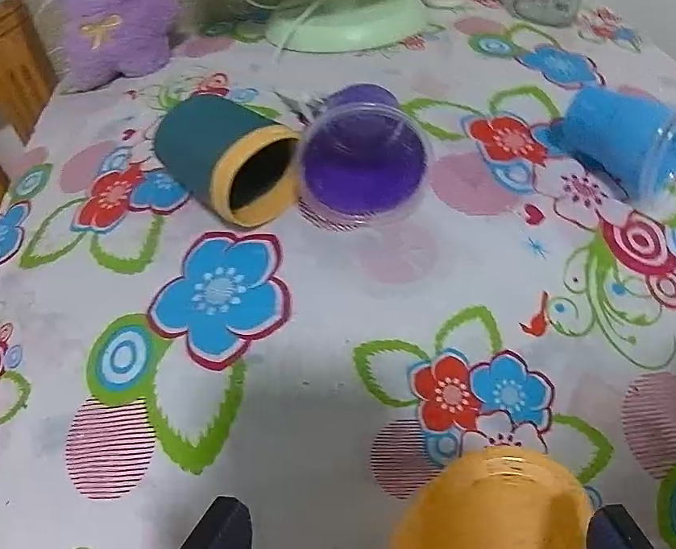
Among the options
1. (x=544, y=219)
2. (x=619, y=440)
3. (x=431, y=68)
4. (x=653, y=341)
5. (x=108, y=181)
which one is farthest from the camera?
(x=431, y=68)

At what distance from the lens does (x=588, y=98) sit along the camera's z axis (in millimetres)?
296

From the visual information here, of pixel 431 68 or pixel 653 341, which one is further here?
pixel 431 68

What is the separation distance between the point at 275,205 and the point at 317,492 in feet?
0.599

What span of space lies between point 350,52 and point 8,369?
1.296 ft

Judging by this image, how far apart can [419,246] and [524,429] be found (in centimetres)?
12.2

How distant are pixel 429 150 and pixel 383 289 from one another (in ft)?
0.272

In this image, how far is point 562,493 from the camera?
0.390ft

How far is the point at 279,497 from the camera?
0.675 ft

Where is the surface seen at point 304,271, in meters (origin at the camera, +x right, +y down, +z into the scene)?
(-0.019, -0.002, 0.284)

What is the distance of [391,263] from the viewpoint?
0.281 meters

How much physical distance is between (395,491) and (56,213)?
336 mm

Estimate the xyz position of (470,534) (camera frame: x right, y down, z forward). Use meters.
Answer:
(0.034, 0.069, 0.116)

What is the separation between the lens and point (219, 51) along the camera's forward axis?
0.493 m

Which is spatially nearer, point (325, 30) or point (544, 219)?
point (544, 219)

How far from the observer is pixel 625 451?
0.644 feet

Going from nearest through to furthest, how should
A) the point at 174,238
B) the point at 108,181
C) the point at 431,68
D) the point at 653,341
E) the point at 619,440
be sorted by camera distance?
the point at 619,440
the point at 653,341
the point at 174,238
the point at 108,181
the point at 431,68

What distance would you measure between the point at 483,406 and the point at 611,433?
0.219 feet

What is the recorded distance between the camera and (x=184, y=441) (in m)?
0.228

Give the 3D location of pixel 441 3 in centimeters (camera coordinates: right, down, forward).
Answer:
(10.7, -33.0, 52.0)

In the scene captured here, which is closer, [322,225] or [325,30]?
[322,225]

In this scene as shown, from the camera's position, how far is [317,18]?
1.528ft

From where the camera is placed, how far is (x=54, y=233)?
13.49 inches
